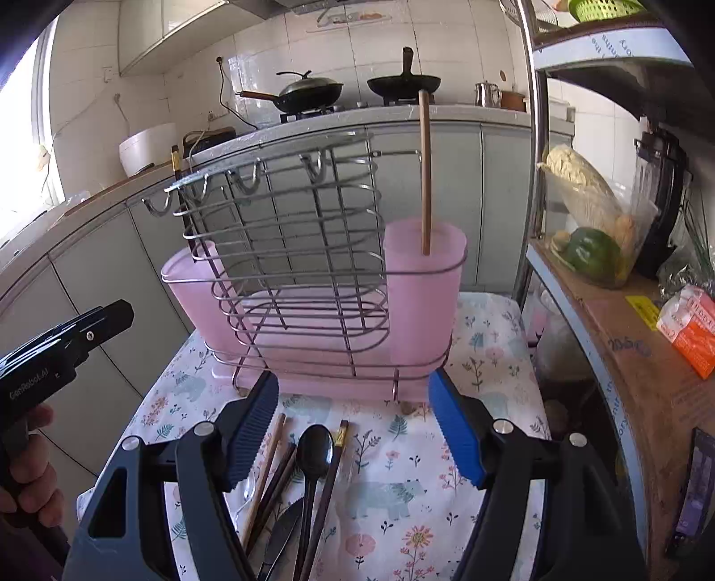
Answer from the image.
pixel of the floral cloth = <402, 491>
